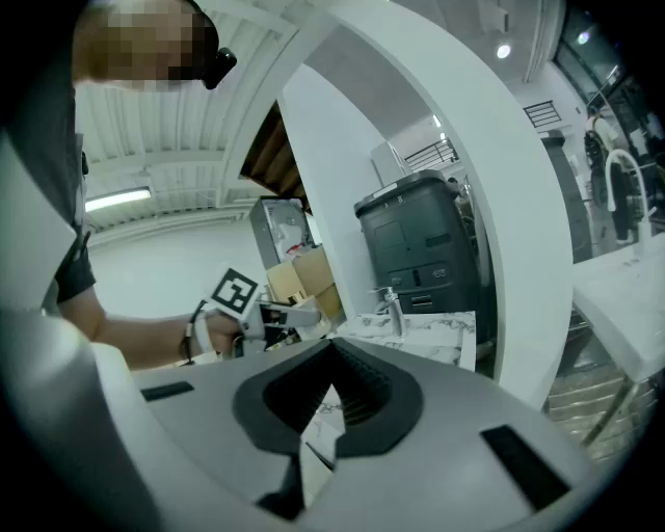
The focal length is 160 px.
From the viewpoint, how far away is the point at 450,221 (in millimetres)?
565

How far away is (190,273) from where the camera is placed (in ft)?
6.995

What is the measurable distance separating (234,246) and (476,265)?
10.918 ft

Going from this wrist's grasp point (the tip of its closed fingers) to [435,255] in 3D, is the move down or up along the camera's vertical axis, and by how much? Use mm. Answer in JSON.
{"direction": "up", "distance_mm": 87}

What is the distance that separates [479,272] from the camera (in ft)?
1.834

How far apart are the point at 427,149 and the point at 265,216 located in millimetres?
5675

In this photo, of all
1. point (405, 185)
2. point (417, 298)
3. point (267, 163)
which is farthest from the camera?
point (267, 163)

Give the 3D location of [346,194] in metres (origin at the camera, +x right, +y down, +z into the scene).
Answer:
(0.099, -0.519, 1.142)

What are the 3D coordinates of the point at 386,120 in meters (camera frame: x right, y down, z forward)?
(1.764, -4.810, 4.052)

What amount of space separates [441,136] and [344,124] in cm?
470.8

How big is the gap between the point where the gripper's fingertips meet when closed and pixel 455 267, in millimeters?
721

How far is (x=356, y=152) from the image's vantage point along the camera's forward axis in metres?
1.482

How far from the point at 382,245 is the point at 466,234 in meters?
0.403

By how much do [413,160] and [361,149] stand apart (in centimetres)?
441.7

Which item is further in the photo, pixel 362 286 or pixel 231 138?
pixel 231 138

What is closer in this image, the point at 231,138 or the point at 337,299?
the point at 337,299

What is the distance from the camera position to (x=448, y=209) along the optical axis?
22.10 inches

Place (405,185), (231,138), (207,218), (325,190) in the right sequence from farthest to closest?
(207,218) → (231,138) → (325,190) → (405,185)

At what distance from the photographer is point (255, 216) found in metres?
1.770

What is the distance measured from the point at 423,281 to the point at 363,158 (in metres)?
1.502

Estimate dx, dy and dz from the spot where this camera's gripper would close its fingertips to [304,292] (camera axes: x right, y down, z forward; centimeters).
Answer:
(-15.5, 11.6, 76.3)

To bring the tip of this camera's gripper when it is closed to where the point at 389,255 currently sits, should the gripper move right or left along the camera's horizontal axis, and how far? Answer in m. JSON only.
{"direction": "right", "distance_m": 0.300}

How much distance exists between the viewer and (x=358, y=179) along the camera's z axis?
1.345 meters

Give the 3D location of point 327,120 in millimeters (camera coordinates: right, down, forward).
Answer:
(-59, -1463, 1279)

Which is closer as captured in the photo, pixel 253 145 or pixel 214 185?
pixel 253 145

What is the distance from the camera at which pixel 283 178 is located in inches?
82.17

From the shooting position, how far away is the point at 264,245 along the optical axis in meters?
1.754
